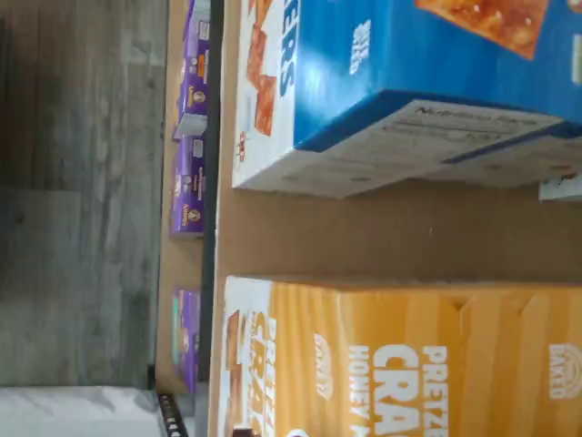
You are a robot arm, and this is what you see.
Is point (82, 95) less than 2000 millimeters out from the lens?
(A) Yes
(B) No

(A)

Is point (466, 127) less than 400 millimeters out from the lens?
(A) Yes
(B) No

(A)

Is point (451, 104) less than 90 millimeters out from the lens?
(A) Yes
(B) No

(B)

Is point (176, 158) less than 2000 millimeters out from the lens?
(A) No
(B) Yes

(B)

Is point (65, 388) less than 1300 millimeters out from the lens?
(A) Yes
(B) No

(A)

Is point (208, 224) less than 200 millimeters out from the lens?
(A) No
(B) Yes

(A)

